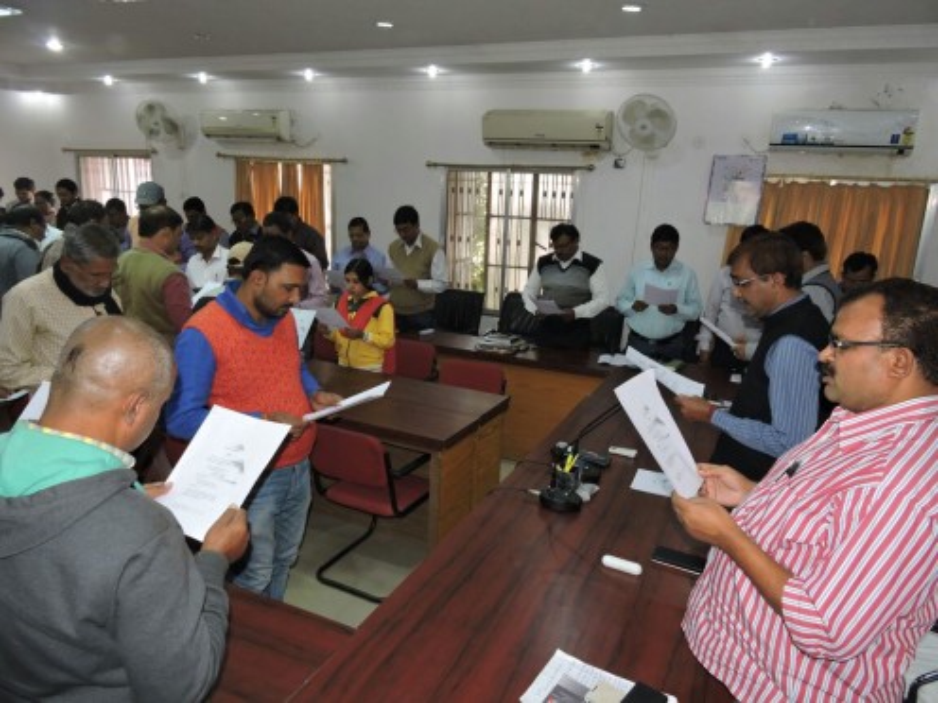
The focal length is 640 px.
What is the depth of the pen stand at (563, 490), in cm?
202.9
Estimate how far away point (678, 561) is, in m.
1.739
